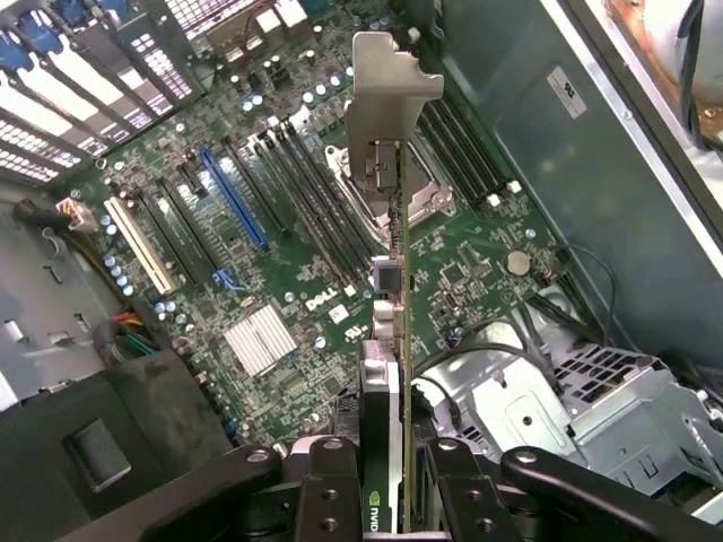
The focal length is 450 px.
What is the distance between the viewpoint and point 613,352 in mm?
334

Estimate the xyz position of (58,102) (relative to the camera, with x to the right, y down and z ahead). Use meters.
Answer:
(-0.193, -0.111, 0.281)

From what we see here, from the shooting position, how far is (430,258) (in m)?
0.365

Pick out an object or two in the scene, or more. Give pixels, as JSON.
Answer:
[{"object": "gpu", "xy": [388, 282]}, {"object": "green Nvidia-style logo", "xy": [374, 513]}]

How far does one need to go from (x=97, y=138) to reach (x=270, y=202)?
0.138m

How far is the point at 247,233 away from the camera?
36.0 centimetres

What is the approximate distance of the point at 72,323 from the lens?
0.936ft

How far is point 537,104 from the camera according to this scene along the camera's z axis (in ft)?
0.957

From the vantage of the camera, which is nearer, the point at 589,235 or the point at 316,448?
the point at 316,448

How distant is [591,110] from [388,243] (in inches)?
6.82

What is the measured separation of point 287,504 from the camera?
0.095 m

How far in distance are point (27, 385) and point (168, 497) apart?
0.630 ft

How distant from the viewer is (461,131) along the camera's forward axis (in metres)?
0.365

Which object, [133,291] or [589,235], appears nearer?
[589,235]

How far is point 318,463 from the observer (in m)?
0.096

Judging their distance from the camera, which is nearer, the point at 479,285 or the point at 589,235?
the point at 589,235

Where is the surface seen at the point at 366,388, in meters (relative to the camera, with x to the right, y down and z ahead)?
(0.002, 0.033, 0.130)

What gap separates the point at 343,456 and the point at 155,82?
316 millimetres
